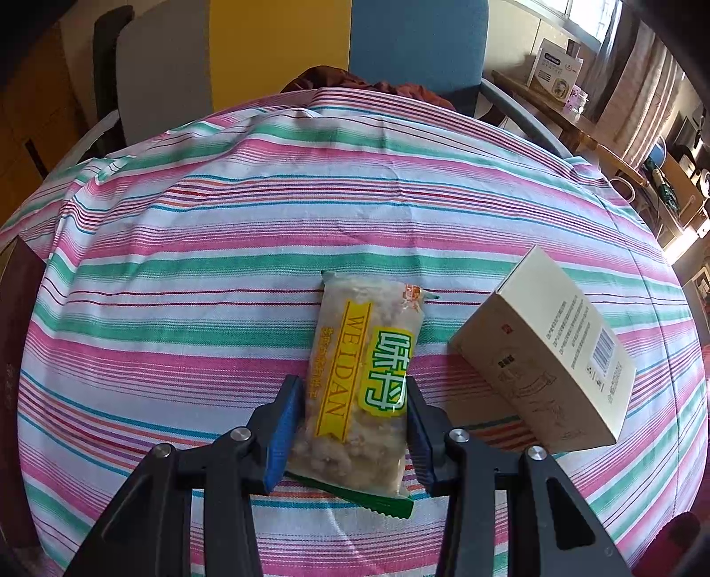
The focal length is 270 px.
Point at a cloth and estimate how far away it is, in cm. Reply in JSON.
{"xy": [188, 249], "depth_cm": 15.3}
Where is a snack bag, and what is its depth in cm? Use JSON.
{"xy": [351, 439], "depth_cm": 9.3}
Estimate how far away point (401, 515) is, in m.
0.084
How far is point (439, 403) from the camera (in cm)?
12.3
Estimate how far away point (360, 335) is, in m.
0.111
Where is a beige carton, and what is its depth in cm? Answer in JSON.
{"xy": [538, 341], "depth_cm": 8.8}
